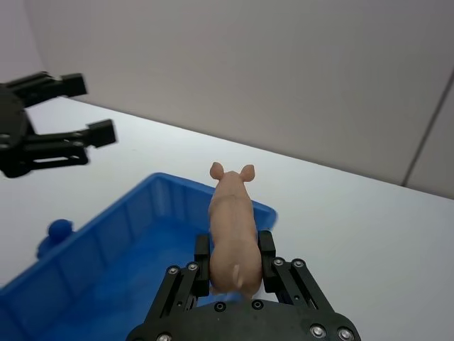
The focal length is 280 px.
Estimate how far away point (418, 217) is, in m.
0.420
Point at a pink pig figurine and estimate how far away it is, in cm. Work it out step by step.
Pixel: (233, 224)
Endpoints: (210, 231), (256, 230)
Apparent size = sqrt((256 - 210)**2 + (231 - 230)**2) = 46 px
Physical size ~ 2.6 cm
Depth = focal length * physical size / apparent size = 280 * 2.6 / 46 = 15.8 cm
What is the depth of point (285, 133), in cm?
55.3
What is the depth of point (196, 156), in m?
0.550
